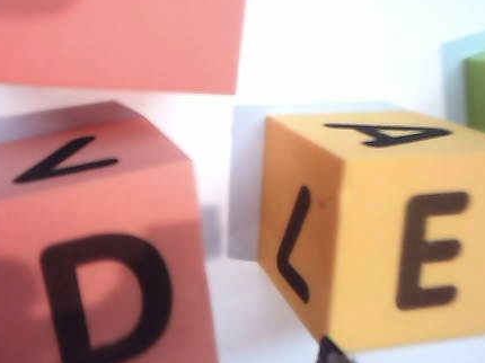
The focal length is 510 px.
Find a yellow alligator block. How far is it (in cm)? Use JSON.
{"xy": [394, 213], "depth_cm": 11.7}
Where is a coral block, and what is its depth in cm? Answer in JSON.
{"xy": [68, 238], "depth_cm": 10.1}
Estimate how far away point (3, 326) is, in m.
0.102
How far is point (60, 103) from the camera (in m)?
0.143
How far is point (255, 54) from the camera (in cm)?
15.1
